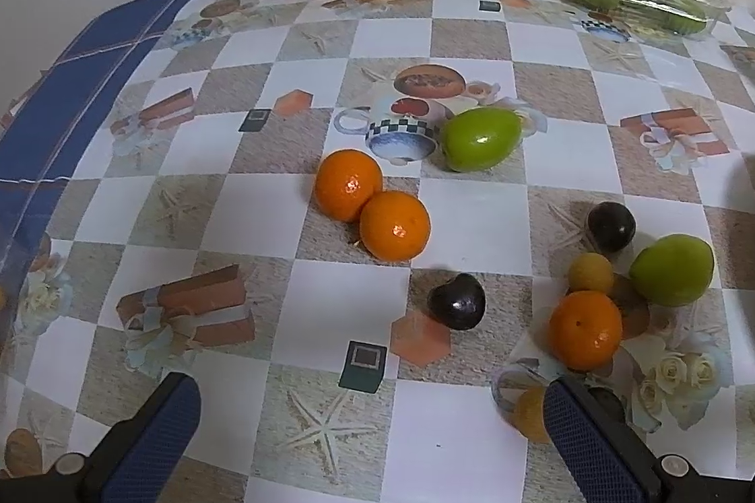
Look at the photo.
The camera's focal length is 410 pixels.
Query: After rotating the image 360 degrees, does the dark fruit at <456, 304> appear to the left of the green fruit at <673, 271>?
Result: Yes.
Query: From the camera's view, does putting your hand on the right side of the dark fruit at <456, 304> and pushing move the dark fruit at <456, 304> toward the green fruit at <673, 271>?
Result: No.
